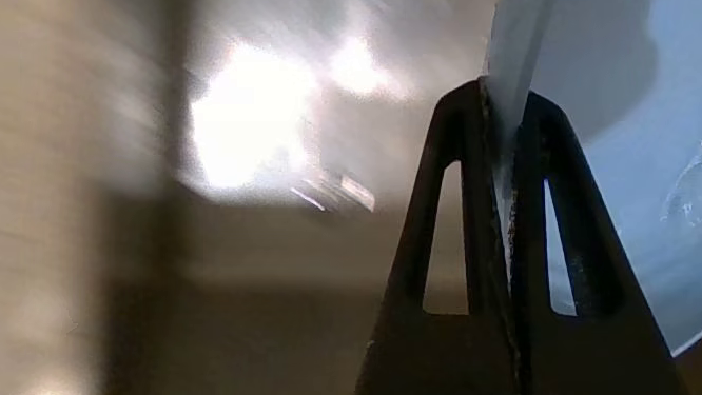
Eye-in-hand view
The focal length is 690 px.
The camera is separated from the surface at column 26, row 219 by 16.8 centimetres.
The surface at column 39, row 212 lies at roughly 16.8 centimetres from the camera.
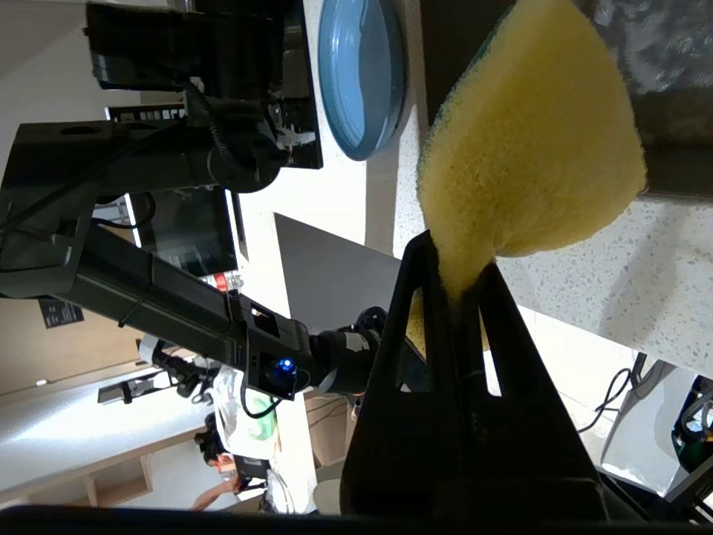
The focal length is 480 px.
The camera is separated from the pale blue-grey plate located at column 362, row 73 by 55.5 centimetres.
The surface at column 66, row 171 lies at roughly 40.4 centimetres from the camera.
